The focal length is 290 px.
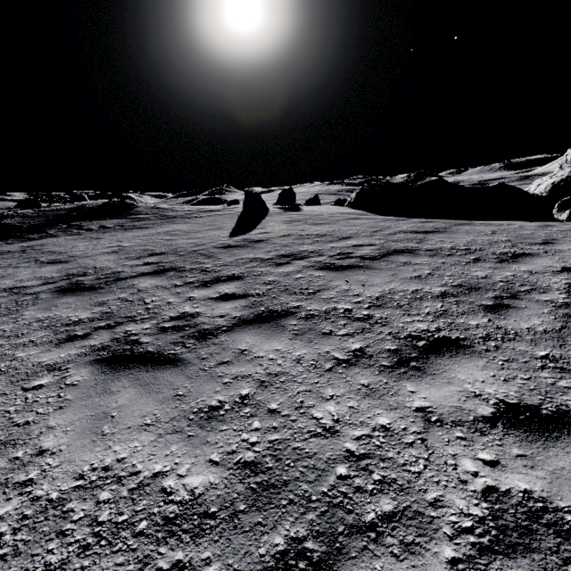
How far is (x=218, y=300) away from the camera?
4.93m

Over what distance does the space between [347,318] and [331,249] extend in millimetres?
3931

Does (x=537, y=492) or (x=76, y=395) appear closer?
(x=537, y=492)

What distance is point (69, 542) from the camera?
5.40 ft

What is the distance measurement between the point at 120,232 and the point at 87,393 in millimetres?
13434

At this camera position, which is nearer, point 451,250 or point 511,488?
point 511,488

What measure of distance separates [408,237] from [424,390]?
20.8ft

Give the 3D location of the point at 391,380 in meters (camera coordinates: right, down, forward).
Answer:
(0.98, 0.88, 2.64)

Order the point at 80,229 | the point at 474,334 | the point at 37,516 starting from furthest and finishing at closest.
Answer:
the point at 80,229 → the point at 474,334 → the point at 37,516

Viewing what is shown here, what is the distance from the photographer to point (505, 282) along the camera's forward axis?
448 cm

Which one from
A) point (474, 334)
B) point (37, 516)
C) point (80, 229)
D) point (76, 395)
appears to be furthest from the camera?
point (80, 229)

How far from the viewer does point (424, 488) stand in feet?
5.67

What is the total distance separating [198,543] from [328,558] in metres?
0.71

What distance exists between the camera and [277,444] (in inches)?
83.2

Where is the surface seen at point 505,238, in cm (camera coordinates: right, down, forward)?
(540, -115, 701)

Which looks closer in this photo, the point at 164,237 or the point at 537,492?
the point at 537,492

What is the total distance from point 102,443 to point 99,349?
5.88 feet

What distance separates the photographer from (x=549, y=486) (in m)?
1.67

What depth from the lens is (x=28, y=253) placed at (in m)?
11.3

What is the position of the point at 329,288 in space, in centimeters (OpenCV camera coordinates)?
(76, 5, 494)

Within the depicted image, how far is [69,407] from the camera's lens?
2.73 metres

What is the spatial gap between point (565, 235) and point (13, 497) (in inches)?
404

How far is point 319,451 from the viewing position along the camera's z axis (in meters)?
2.03
